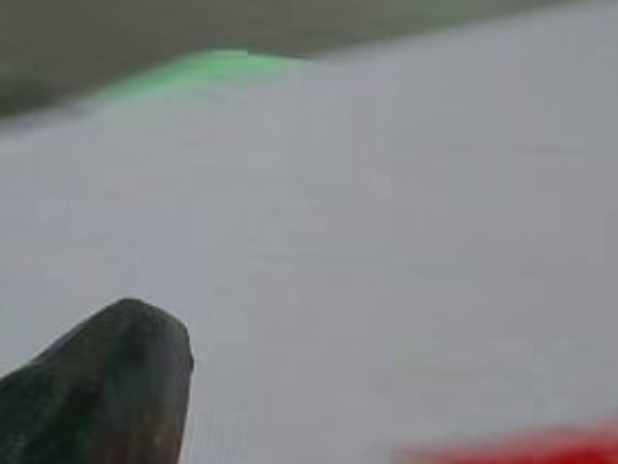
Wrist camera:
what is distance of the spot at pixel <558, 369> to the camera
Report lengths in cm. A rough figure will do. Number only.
24
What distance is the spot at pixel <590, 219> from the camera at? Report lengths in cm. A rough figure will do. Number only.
33
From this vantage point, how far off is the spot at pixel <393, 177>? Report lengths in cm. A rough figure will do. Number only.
35
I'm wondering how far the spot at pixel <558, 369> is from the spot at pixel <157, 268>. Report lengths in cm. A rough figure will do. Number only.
12
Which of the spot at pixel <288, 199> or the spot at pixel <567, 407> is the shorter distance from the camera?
spot at pixel <567, 407>
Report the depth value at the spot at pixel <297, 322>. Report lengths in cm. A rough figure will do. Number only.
25
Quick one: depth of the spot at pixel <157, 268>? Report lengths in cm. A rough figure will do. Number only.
28
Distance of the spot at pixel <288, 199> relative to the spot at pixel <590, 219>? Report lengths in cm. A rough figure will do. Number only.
11
